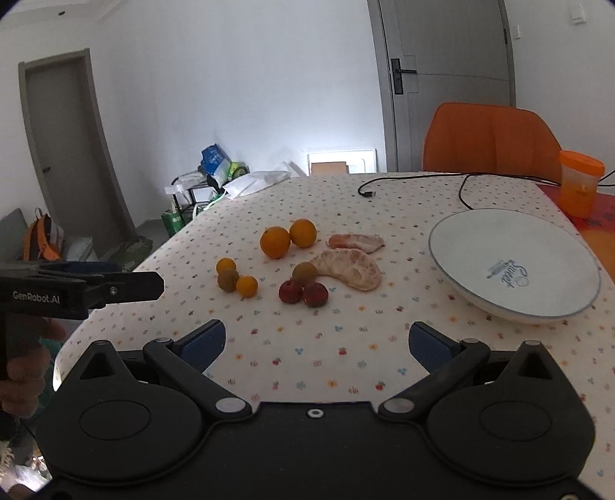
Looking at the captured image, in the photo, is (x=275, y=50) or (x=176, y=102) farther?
(x=176, y=102)

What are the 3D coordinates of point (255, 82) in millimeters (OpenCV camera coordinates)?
(-411, -1161, 1663)

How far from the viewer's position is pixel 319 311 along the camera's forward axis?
10.98 inches

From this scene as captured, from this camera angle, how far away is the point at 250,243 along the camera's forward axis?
42.3cm

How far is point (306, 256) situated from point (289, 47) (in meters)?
1.741

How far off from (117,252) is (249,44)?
2103mm

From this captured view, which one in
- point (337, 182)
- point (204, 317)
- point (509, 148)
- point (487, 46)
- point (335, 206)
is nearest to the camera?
point (204, 317)

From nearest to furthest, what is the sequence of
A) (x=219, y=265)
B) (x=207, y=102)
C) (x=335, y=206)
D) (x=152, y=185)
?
(x=219, y=265) → (x=335, y=206) → (x=207, y=102) → (x=152, y=185)

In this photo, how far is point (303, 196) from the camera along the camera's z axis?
56.5 cm

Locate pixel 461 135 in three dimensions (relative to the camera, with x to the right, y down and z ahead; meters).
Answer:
(0.419, -0.341, 0.702)

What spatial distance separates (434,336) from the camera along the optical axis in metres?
0.105

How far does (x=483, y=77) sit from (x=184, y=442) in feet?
6.448

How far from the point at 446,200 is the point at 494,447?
47.8 centimetres

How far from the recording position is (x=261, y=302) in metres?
0.304

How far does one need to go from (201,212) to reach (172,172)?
1988 millimetres

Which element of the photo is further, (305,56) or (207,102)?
(207,102)

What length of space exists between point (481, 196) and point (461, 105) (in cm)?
43.9

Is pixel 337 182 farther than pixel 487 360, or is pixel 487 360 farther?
pixel 337 182

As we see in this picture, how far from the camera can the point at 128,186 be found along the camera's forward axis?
236.3cm

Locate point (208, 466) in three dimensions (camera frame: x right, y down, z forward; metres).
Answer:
(-0.019, 0.037, 0.038)

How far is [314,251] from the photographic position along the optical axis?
0.378 metres

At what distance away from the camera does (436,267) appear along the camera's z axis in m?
0.309

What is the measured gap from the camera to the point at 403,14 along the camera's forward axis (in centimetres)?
120.3
